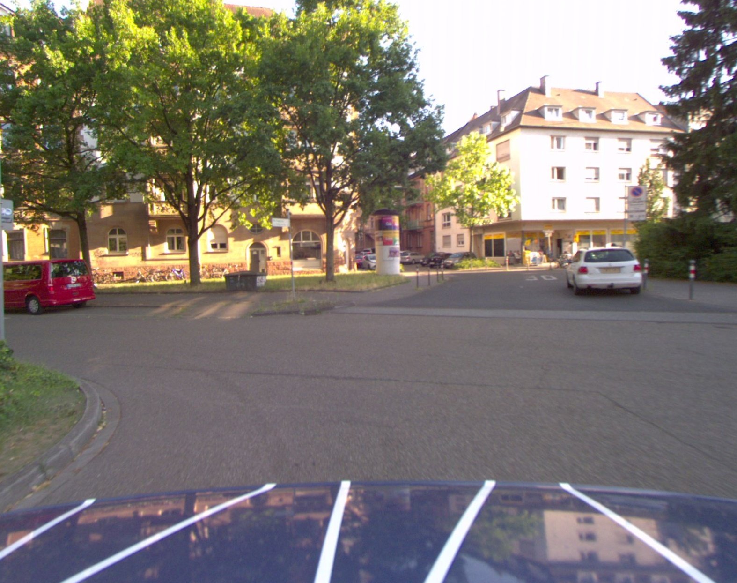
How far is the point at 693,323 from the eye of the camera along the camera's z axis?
9.22m

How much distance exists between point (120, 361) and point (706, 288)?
16290 millimetres

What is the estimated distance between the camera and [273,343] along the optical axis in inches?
336

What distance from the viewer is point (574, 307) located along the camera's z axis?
1131cm

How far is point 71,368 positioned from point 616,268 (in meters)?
13.3

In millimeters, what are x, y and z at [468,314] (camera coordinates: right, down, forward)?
(2527, 569, 11267)

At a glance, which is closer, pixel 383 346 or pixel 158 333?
pixel 383 346

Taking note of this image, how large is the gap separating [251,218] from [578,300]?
24.9m

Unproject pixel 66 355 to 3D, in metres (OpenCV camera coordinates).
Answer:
(-5.96, 1.25, 8.12)

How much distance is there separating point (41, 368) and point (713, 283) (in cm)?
1921

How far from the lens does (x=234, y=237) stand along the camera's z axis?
31.4 meters

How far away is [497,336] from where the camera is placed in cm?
821

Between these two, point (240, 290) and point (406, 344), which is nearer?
point (406, 344)

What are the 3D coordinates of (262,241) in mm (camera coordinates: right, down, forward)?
(-8221, -3878, 31970)

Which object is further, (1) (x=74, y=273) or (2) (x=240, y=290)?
(2) (x=240, y=290)

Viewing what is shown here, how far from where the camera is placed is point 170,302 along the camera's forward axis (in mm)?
16524

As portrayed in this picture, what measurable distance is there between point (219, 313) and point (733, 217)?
19.9 metres

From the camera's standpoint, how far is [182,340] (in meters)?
9.13

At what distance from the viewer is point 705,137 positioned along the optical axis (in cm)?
1622

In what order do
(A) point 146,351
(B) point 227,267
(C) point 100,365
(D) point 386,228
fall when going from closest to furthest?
(C) point 100,365 < (A) point 146,351 < (D) point 386,228 < (B) point 227,267

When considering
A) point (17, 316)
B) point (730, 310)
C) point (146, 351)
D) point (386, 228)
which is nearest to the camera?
point (146, 351)

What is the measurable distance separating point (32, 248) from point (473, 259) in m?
33.4

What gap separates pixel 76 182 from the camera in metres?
18.2
